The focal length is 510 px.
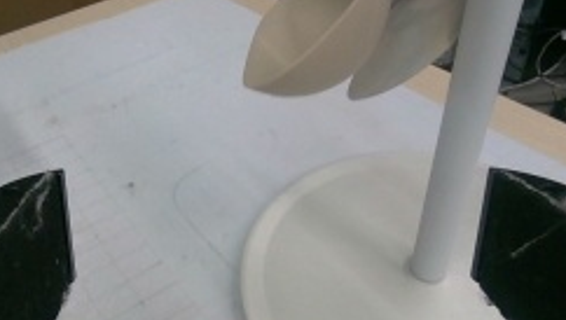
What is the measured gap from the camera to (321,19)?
252 millimetres

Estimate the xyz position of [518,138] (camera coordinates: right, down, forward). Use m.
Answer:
(0.173, -0.015, 0.402)

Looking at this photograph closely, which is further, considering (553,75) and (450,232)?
(553,75)

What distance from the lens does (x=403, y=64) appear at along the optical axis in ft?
0.848

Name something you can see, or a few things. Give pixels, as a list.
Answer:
- pale spoon [321,26]

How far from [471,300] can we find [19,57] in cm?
50.7

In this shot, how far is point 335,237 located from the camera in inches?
12.16

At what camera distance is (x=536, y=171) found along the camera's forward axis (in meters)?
0.367

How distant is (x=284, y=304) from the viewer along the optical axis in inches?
10.71

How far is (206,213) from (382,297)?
0.129 metres

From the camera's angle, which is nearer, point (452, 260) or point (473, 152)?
point (473, 152)

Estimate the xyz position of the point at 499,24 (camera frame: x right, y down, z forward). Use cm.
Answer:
(7.8, -4.9, 19.8)

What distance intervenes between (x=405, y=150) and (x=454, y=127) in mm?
164

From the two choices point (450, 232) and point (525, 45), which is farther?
point (525, 45)

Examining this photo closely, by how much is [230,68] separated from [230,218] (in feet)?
0.664

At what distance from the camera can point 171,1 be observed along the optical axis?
0.634m

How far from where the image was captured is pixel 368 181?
347 mm

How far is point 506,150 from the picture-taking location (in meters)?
0.385
